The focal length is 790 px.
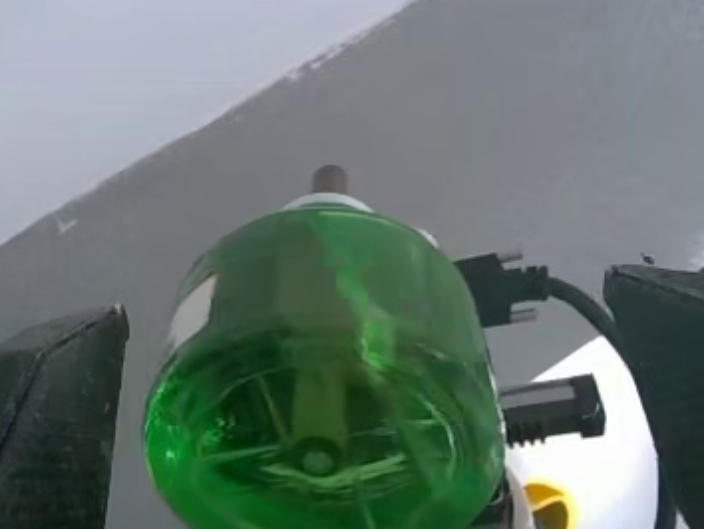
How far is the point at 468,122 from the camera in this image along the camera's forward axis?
687 mm

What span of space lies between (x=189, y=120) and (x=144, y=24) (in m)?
0.21

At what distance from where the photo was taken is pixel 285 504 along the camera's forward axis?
101 mm

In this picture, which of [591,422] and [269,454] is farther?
[591,422]

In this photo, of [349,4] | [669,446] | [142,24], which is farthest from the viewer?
[349,4]

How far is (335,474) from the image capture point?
98mm

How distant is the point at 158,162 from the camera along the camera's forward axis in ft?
2.10

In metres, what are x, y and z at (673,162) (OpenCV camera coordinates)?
(0.303, -0.097, 0.761)

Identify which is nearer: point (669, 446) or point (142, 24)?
point (669, 446)

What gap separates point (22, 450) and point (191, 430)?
26mm

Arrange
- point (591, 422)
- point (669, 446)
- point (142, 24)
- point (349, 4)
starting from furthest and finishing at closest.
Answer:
point (349, 4), point (142, 24), point (591, 422), point (669, 446)

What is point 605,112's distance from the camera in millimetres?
724

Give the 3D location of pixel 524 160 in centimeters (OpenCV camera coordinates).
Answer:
(15.2, -9.4, 71.5)

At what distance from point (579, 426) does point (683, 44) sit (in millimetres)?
647

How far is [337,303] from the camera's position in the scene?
90mm

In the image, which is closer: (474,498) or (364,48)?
(474,498)

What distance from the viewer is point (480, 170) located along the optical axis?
0.70 metres

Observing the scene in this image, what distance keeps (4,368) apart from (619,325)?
7.5 centimetres

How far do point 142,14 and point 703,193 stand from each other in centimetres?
59.8

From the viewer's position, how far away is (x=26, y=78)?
386mm

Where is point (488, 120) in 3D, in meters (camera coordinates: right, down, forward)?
(0.117, -0.126, 0.691)

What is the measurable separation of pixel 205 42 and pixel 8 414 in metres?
0.45

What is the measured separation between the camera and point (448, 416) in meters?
0.09
